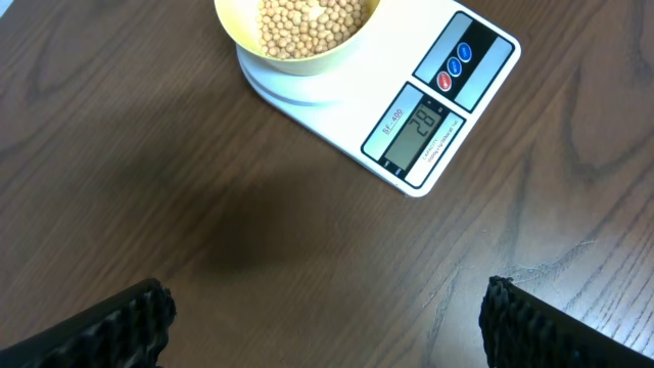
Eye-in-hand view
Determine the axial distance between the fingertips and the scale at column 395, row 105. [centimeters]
18.9
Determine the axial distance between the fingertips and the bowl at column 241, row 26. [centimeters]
19.2
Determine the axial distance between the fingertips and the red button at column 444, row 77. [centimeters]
20.0
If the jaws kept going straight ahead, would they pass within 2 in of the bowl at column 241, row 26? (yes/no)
No
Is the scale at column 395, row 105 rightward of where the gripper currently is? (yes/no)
Yes
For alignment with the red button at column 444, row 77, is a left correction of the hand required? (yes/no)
No
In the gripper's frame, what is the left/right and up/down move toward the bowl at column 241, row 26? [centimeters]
left by 6.3, then up by 7.0
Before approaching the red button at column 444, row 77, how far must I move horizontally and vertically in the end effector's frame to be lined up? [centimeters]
right by 9.0, then up by 3.3
